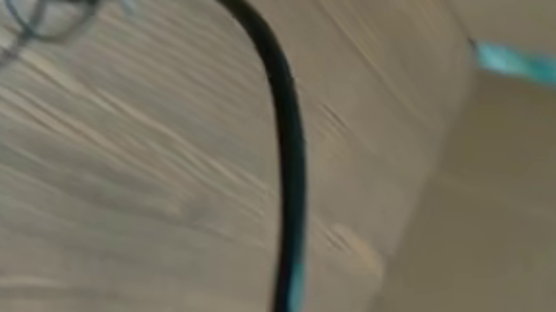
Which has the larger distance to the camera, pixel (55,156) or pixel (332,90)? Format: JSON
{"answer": "pixel (332,90)"}
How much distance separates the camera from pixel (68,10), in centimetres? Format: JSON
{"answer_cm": 47.3}
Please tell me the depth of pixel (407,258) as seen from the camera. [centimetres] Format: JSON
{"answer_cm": 107.0}
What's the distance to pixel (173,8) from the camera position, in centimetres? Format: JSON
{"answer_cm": 55.1}
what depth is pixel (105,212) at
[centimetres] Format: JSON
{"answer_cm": 55.6}
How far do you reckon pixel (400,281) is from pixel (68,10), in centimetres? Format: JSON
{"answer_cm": 76.6}
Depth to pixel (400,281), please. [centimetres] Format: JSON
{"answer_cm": 106.4}
